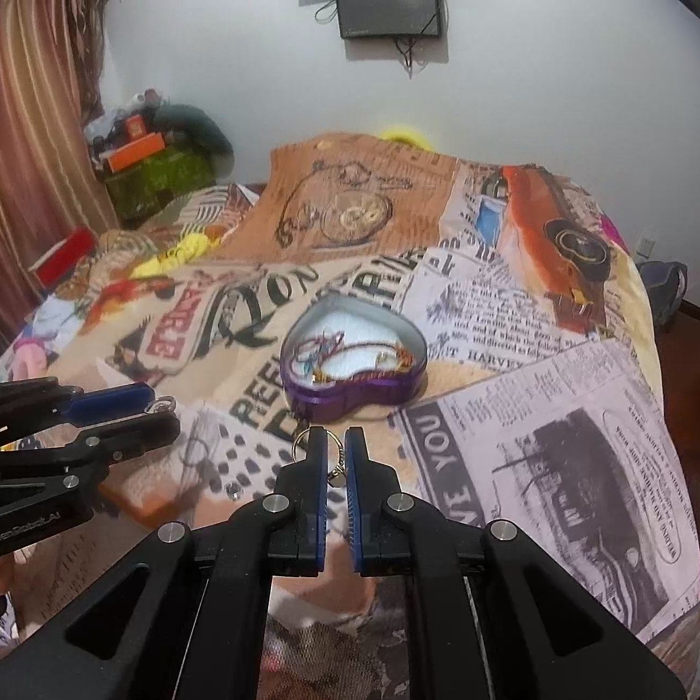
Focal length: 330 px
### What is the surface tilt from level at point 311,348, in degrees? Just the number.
10

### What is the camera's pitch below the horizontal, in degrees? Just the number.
44

